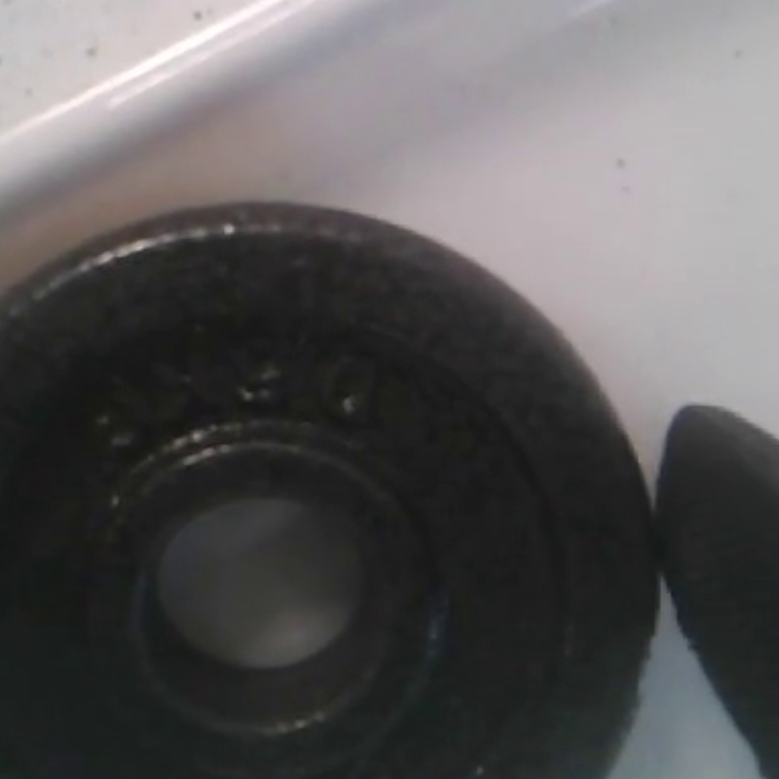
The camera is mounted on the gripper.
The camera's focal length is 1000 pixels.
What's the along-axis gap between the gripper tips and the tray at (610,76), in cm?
2.2 centimetres.
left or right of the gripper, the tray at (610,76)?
Right.
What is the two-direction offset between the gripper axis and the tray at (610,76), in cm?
4.5 centimetres to the right; 5.3 centimetres up.
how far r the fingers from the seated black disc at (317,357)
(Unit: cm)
3.2 centimetres.
